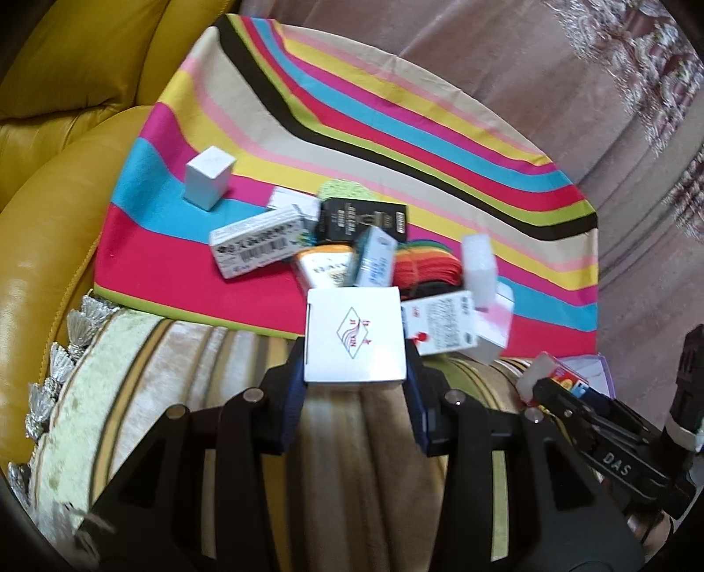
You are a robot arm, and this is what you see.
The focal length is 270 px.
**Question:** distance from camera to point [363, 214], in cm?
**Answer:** About 23.5 cm.

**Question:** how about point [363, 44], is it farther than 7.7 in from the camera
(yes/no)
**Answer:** Yes.

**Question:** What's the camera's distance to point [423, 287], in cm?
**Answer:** About 21.7 cm.

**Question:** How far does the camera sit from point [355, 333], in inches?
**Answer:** About 4.1 in.

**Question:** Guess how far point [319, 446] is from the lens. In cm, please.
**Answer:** About 10.4 cm.

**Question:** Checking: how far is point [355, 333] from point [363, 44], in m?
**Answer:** About 0.626 m.

